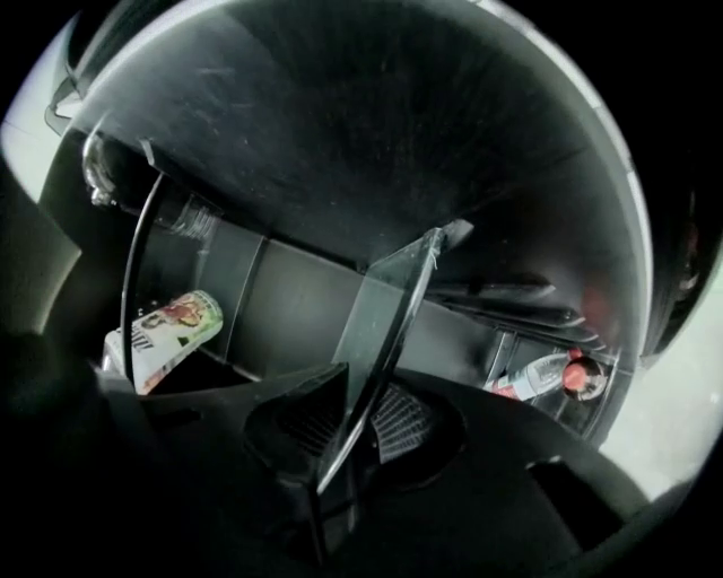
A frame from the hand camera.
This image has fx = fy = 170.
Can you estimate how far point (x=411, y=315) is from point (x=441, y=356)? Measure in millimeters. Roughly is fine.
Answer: Roughly 315 millimeters.
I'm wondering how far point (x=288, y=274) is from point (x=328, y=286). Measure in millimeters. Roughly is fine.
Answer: Roughly 74 millimeters.
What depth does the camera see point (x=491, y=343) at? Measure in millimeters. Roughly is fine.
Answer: Roughly 340 millimeters.
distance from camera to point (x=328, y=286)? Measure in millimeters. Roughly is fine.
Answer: Roughly 296 millimeters.
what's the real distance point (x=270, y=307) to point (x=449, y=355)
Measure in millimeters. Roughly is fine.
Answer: Roughly 373 millimeters.
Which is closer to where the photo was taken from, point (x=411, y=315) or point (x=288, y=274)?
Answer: Point (x=411, y=315).
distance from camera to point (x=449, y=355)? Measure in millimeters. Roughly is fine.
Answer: Roughly 328 millimeters.
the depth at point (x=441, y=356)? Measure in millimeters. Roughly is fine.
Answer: Roughly 326 millimeters.
